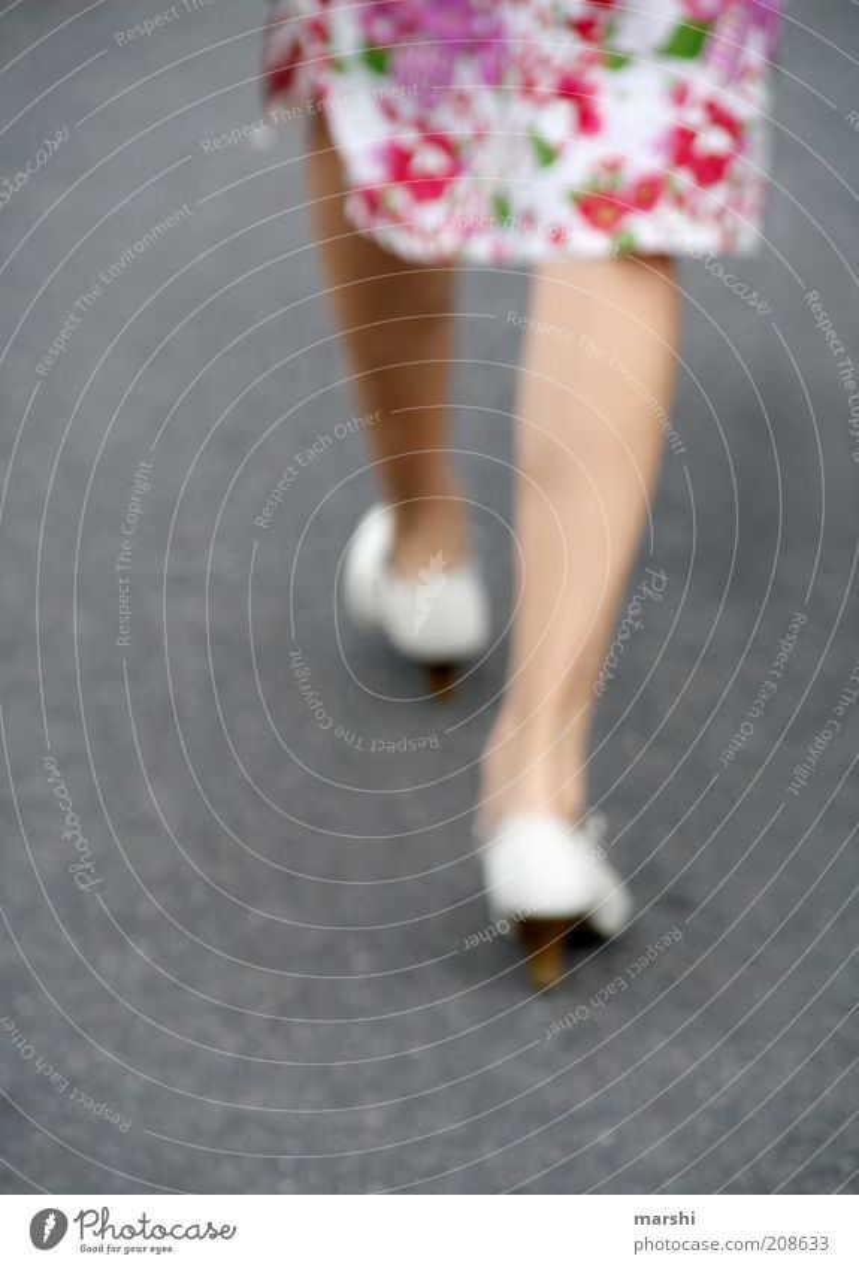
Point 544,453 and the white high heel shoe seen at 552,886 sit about 0.3 m from each other.
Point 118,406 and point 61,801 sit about 0.5 m from each other.
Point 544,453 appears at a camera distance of 1.7 m.
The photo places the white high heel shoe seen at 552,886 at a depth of 1.7 m.
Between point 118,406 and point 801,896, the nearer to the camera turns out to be point 801,896.
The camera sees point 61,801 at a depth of 1.9 m.
